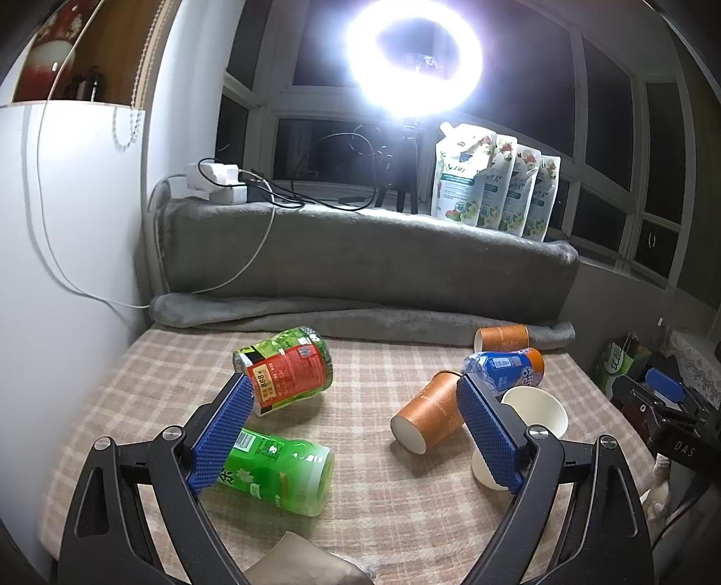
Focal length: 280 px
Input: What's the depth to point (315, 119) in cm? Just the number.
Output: 101
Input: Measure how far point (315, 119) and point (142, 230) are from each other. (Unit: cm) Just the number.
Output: 92
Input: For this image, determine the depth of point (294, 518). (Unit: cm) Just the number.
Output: 18
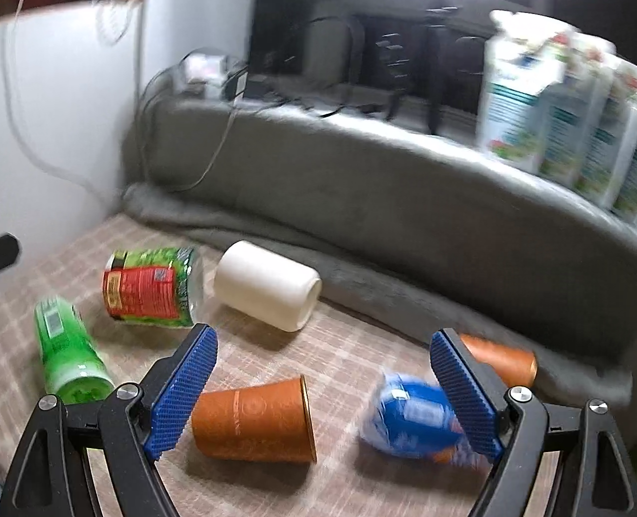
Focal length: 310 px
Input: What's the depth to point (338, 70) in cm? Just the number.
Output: 82
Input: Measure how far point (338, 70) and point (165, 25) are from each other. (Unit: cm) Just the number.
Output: 56
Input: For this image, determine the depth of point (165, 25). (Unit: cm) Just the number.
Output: 41
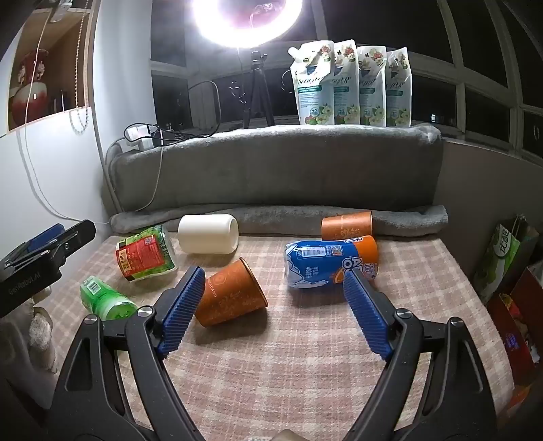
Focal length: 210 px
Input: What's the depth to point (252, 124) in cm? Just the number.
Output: 112
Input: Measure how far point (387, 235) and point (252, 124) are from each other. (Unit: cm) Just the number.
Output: 100
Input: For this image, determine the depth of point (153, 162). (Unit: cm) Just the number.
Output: 44
